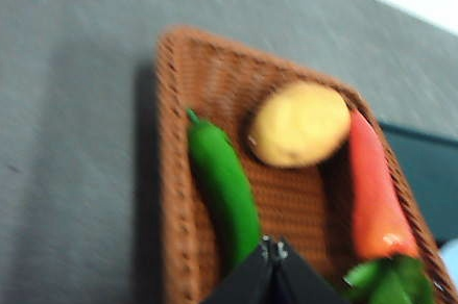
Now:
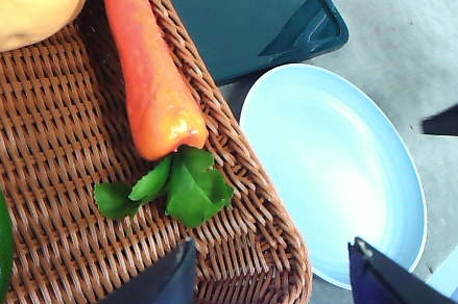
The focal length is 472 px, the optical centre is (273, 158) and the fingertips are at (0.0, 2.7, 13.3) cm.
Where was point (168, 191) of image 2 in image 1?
[376, 290]
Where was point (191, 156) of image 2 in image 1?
[401, 264]
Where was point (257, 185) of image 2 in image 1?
out of view
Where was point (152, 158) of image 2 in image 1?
[369, 257]
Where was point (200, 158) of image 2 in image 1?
[409, 266]
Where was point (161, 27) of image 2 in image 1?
[389, 173]
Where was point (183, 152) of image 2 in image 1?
[394, 260]
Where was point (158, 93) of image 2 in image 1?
[383, 210]
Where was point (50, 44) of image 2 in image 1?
[303, 174]
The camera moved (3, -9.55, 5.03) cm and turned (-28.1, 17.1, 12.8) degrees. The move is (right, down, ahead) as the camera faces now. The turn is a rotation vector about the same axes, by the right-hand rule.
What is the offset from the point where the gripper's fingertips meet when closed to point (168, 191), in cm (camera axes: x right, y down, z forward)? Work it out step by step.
Match in image 1: (376, 290)
Lens distortion: small
Without the rotation = (376, 290) rotated by (28.1, -17.1, -12.8) degrees = (231, 44)
Disparity in y = 44 - 191 = -147 px
Pixels from centre = 44 - 158 = -114 px
Depth = (focal length * move down - pixels from centre * move ahead) / disparity = (472 * (-9.55) - (-114) * 5.03) / (-147) = (-4507.6 - (-573.42)) / (-147) = -3934.18 / (-147) = 26.8 cm
Right of the camera = (x - centre x) * depth / focal length = (168 - 273) * 26.8 / 472 = -6.0 cm
Down from the camera = (y - centre y) * depth / focal length = (191 - 158) * 26.8 / 472 = 1.9 cm
From the fingertips = (right, down, depth) - fingertips = (-6.0, 1.9, 26.8) - (0.0, 2.7, 13.3) = (-6.0, -0.8, 13.5) cm
Would the fingertips close on that exact spot? no
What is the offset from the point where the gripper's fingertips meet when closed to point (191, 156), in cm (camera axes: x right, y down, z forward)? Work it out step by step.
Match in image 1: (401, 264)
Lens distortion: small
Without the rotation = (401, 264) rotated by (28.1, -17.1, -12.8) degrees = (250, 13)
Disparity in y = 13 - 156 = -143 px
Pixels from centre = 13 - 158 = -145 px
Depth = (focal length * move down - pixels from centre * move ahead) / disparity = (472 * (-9.55) - (-145) * 5.03) / (-143) = (-4507.6 - (-729.35)) / (-143) = -3778.25 / (-143) = 26.4 cm
Right of the camera = (x - centre x) * depth / focal length = (191 - 273) * 26.4 / 472 = -4.6 cm
Down from the camera = (y - centre y) * depth / focal length = (156 - 158) * 26.4 / 472 = -0.1 cm
From the fingertips = (right, down, depth) - fingertips = (-4.6, -0.1, 26.4) - (0.0, 2.7, 13.3) = (-4.6, -2.8, 13.1) cm
Would the fingertips close on that exact spot? no
